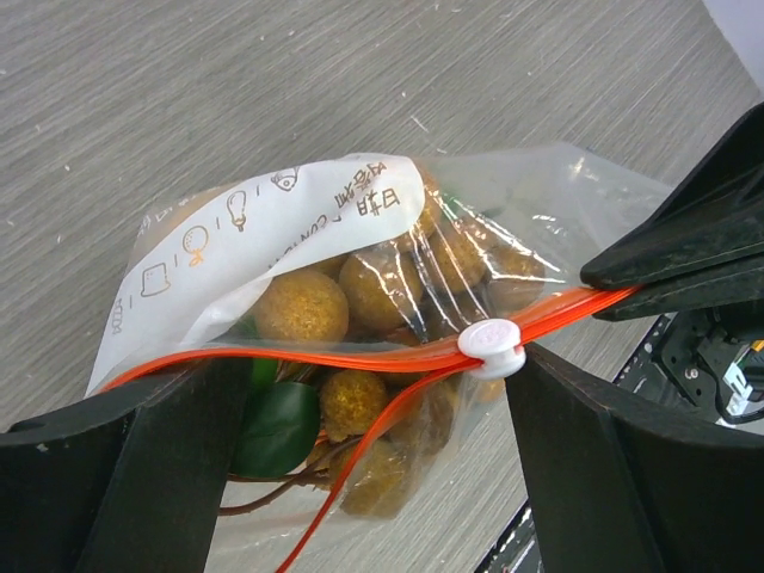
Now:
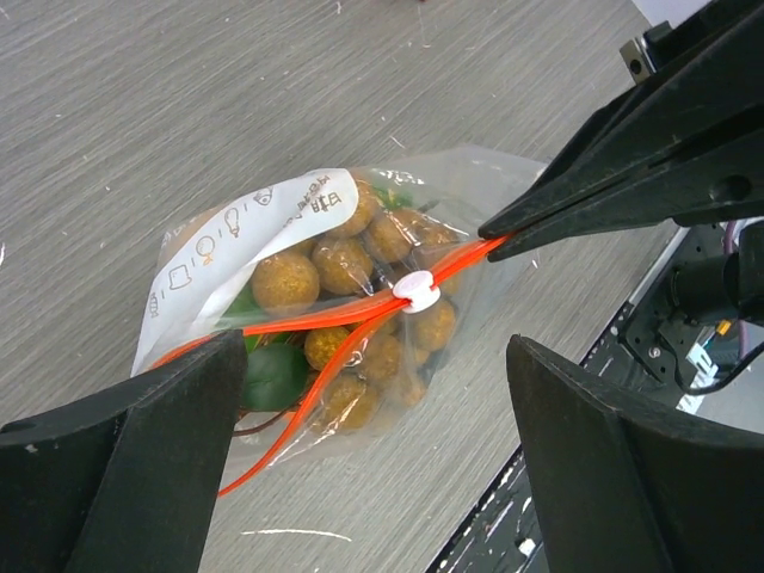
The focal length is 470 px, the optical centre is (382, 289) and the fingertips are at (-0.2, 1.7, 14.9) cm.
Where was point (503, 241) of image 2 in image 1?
[625, 296]
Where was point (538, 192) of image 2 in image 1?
[696, 233]
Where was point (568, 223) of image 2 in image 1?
[744, 283]
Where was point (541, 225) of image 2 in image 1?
[695, 280]
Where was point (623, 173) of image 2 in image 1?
out of view
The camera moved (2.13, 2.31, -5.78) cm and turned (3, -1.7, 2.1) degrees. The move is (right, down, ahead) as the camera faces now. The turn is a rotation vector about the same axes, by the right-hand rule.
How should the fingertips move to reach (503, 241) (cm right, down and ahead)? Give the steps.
Same point in image 1: (625, 296)
Lens distortion: small
Without the rotation = (625, 296) rotated by (-3, 1.7, -2.1) degrees = (644, 312)
Shift in x = 644 − 503 = 141 px
Pixels from centre = 644 − 382 = 262 px
Depth = (focal length × move right − pixels from centre × move ahead) / shift = (470 × 2.13 − 262 × (-5.78)) / 141 = (1001.1 − (-1514.36)) / 141 = 2515.46 / 141 = 17.8 cm
Right of the camera = (x − centre x) × depth / focal length = (503 − 382) × 17.8 / 470 = 4.6 cm
Down from the camera = (y − centre y) × depth / focal length = (241 − 289) × 17.8 / 470 = -1.8 cm
From the fingertips = (right, down, depth) − fingertips = (4.6, -1.8, 17.8) − (-0.2, 1.7, 14.9) = (4.8, -3.5, 2.9) cm
If I closed now, would that point be between the fingertips? no
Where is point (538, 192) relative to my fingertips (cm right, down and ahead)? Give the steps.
Same point in image 1: (696, 233)
Lens distortion: small
Without the rotation = (696, 233) rotated by (-3, 1.7, -2.1) degrees = (713, 245)
Shift in x = 713 − 538 = 175 px
Pixels from centre = 713 − 382 = 331 px
Depth = (focal length × move right − pixels from centre × move ahead) / shift = (470 × 2.13 − 331 × (-5.78)) / 175 = (1001.1 − (-1913.18)) / 175 = 2914.28 / 175 = 16.7 cm
Right of the camera = (x − centre x) × depth / focal length = (538 − 382) × 16.7 / 470 = 5.5 cm
Down from the camera = (y − centre y) × depth / focal length = (192 − 289) × 16.7 / 470 = -3.4 cm
From the fingertips = (right, down, depth) − fingertips = (5.5, -3.4, 16.7) − (-0.2, 1.7, 14.9) = (5.7, -5.1, 1.8) cm
If I closed now, would that point be between the fingertips? no
